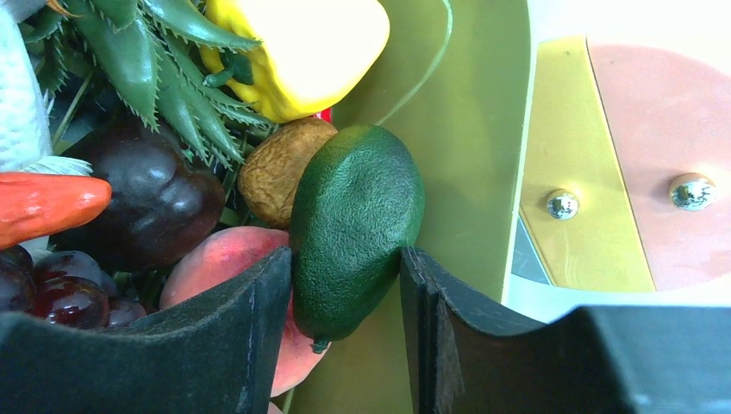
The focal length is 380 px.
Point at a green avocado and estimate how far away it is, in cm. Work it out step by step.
Location: (353, 224)
Edge pixels: (299, 327), (395, 135)
Apparent size = √((395 - 299)² + (327 - 135)²) = 215 px
Actual size ≈ 8.1 cm
Distance = focal length × actual size / apparent size = 380 × 8.1 / 215 = 14.3 cm
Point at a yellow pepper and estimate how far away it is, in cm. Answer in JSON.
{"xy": [302, 52], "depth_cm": 16.2}
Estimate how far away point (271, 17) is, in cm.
15.3
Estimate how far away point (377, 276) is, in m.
0.14
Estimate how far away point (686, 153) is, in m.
0.22
